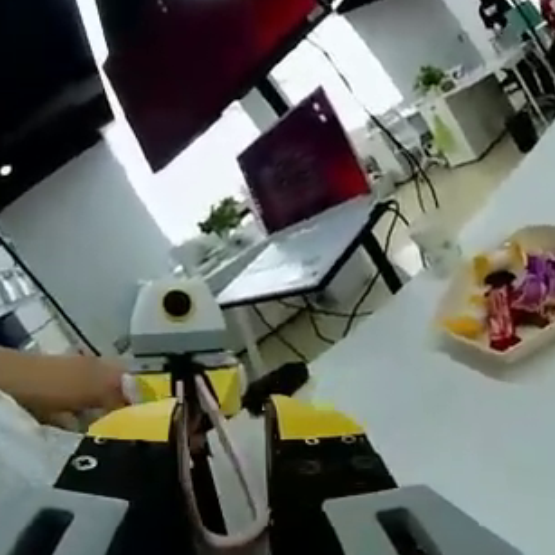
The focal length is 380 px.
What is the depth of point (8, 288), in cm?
237.2
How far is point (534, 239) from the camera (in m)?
0.358
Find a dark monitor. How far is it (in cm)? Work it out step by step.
Pixel: (301, 167)
Endpoints: (278, 121), (319, 212)
Apparent size = sqrt((319 - 278)^2 + (212 - 121)^2) = 100 px
True size: about 21.5 cm
Distance from the camera = focal length * true size / apparent size = 380 * 21.5 / 100 = 81.7 cm
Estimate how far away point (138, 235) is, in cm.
441.7
